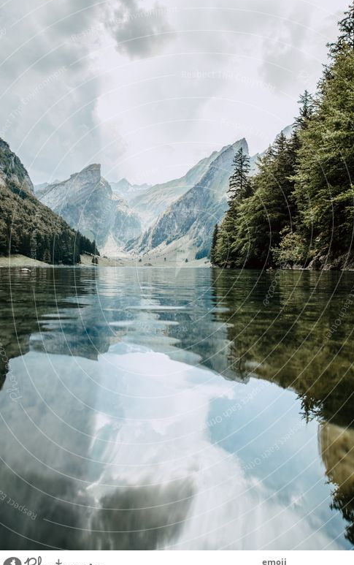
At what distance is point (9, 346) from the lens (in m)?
5.61

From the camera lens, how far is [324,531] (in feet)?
7.23

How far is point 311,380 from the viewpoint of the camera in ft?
13.6

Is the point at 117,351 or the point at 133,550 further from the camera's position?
the point at 117,351

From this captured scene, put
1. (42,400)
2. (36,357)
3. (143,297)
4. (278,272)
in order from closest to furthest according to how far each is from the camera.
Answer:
(42,400) < (36,357) < (143,297) < (278,272)

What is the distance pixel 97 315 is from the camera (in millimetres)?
9137

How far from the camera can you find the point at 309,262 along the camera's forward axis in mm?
40214

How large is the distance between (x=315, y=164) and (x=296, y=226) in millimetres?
18613

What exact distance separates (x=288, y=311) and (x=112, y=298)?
761 centimetres

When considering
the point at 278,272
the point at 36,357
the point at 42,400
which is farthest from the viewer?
the point at 278,272

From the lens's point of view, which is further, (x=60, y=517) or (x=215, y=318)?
(x=215, y=318)

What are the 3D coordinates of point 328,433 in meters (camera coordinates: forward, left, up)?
(2.98, -1.35, -1.35)

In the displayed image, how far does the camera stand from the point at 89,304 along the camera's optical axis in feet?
37.5

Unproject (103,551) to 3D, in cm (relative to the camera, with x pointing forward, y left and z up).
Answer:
(223, 48, -177)

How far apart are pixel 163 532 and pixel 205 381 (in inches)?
86.1

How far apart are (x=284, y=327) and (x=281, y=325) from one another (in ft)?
0.77

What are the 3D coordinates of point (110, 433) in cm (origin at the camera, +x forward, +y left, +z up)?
(319, 63, -143)

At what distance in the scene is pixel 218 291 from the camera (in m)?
16.8

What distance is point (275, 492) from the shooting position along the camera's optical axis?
2472mm

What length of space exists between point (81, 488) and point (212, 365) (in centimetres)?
274

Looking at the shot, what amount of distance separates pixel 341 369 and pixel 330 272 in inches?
1019

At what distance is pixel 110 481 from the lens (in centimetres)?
261

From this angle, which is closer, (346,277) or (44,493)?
(44,493)
